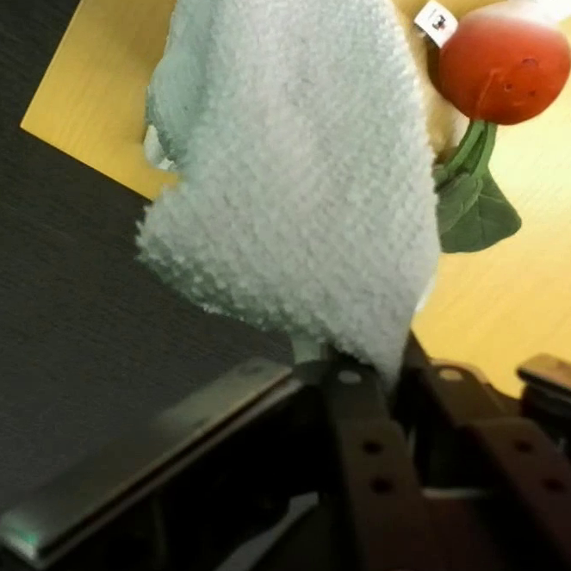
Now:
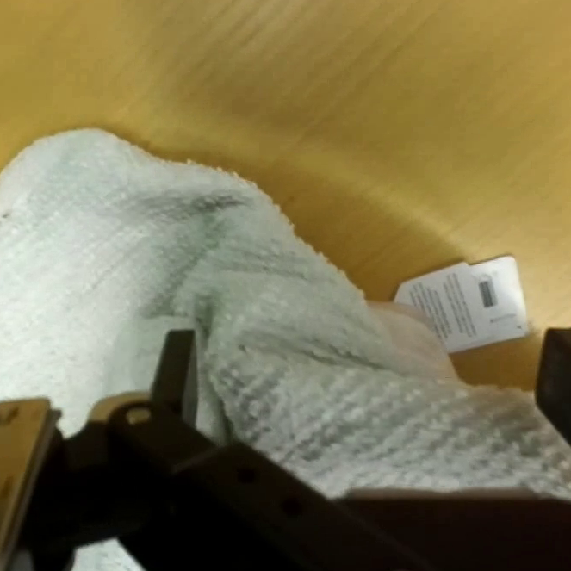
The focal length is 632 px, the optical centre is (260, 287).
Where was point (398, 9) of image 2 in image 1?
out of view
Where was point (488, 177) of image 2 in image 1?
out of view
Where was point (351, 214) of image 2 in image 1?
out of view
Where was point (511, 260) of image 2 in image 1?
out of view
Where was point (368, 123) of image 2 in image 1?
out of view
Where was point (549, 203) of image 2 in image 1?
out of view
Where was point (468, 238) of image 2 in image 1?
out of view
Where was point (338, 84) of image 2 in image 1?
out of view
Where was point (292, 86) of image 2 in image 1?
out of view
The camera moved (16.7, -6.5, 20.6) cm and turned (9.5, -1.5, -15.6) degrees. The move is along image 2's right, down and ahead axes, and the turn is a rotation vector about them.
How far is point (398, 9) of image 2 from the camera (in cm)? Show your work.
Same point in image 1: out of view, so can't triangulate
Estimated depth ≈ 21.3 cm
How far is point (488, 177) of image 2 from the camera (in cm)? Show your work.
Same point in image 1: out of view, so can't triangulate
Estimated depth ≈ 22.7 cm
